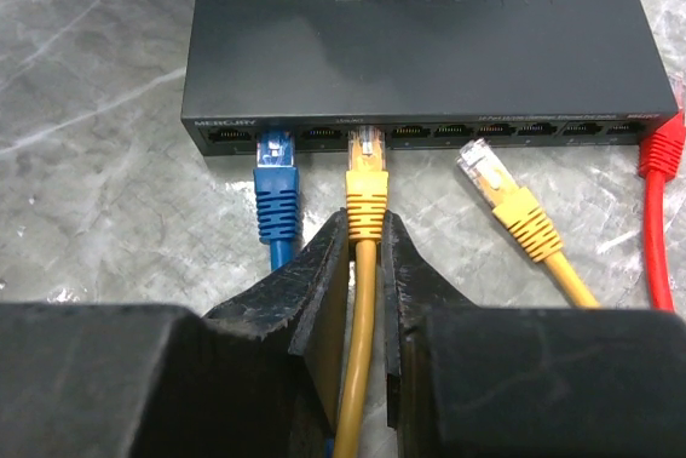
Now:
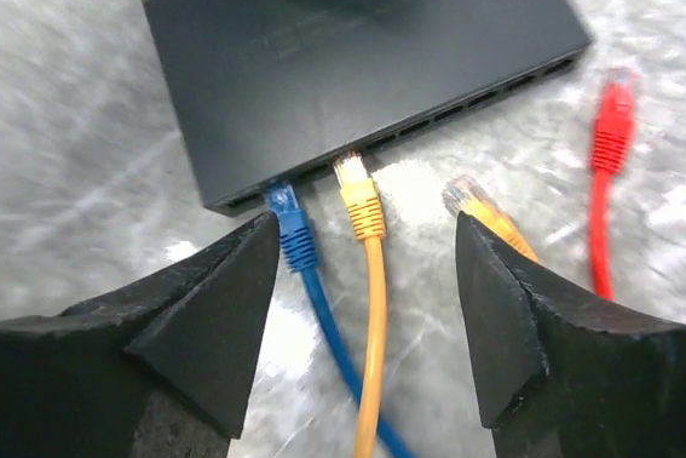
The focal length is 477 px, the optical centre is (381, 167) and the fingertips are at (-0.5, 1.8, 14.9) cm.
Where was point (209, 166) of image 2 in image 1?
[208, 79]
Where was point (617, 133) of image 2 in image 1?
[673, 137]
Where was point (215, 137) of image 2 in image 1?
[228, 52]
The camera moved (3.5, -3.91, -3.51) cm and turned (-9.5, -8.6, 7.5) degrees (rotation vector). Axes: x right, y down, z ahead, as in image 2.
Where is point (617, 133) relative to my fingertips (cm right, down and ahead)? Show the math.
Same point in image 1: (673, 137)
Lens distortion: small
With the camera's turn undone = (673, 137) rotated by (9.5, 8.6, -7.5) degrees = (782, -2)
Parallax in x = 782 − 617 = 165 px
Pixels from centre = 782 − 381 = 401 px
Depth = (focal length × move right − pixels from centre × move ahead) ÷ parallax = (477 × 3.5 − 401 × (-3.51)) ÷ 165 = (1669.5 − (-1407.51)) ÷ 165 = 3077.01 ÷ 165 = 18.6 cm
Right of the camera = (x − centre x) × depth ÷ focal length = (617 − 381) × 18.6 ÷ 477 = 9.2 cm
Down from the camera = (y − centre y) × depth ÷ focal length = (133 − 167) × 18.6 ÷ 477 = -1.3 cm
From the fingertips = (right, down, depth) − fingertips = (9.2, -1.3, 18.6) − (-0.5, 1.8, 14.9) = (9.7, -3.1, 3.7) cm
Is that point where the fingertips would close? no
